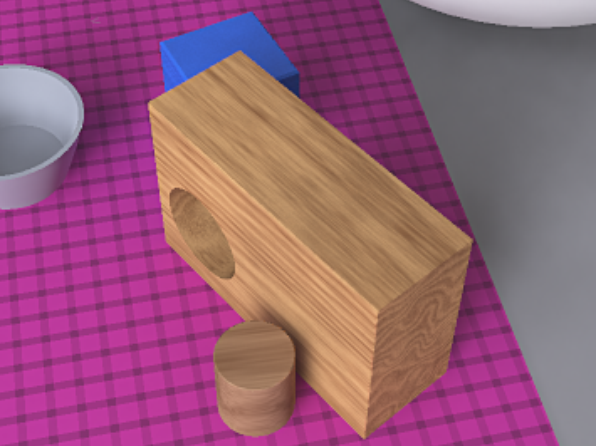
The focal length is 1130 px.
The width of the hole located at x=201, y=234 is 4.0cm.
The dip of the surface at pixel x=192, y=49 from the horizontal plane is 0°.
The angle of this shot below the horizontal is 51°.
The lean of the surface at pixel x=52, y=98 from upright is 19°.
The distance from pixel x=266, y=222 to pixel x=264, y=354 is 4.9cm.
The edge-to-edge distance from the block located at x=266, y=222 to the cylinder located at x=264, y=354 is 0.5cm.
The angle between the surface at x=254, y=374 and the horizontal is 0°.
